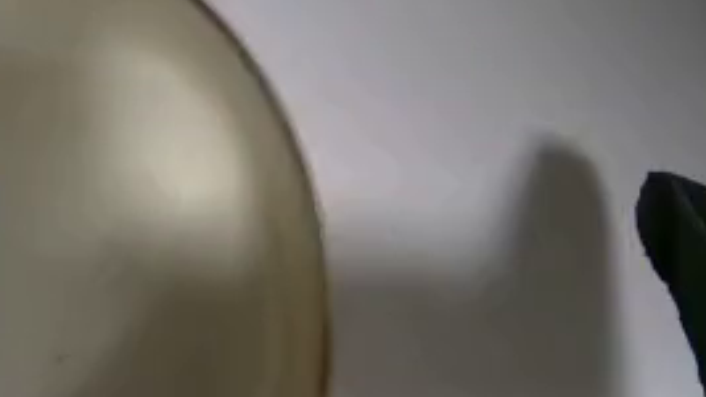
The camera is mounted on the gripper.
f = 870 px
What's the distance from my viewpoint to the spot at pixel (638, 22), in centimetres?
Looks like 17.8 cm.

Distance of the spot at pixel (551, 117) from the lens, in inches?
Roughly 6.9 in.

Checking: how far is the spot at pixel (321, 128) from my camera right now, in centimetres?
It's 17.9 cm away.

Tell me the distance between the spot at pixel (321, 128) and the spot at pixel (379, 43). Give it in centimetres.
It comes to 2.2 cm.

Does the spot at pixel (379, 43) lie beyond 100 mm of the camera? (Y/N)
Y

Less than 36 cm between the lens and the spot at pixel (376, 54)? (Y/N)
Y

